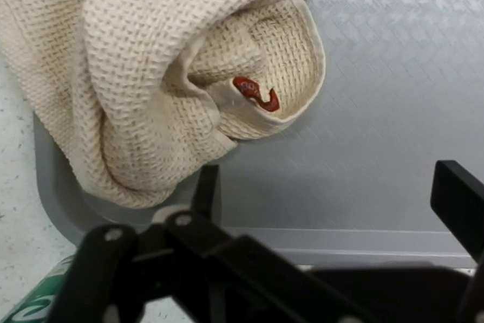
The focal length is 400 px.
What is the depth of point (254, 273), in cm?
8.5
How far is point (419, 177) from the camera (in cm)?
28.3
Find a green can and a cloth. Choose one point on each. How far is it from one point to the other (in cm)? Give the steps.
Green can: pixel (36, 310), depth: about 21.5 cm
Cloth: pixel (154, 33), depth: about 17.7 cm
Difference across the image: about 15.9 cm
Depth difference = 21.5 - 17.7 = 3.8 cm
Total distance = sqrt(difference across the image^2 + depth difference^2) = sqrt(15.9^2 + 3.8^2) = 16.3 cm
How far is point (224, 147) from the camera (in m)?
0.254
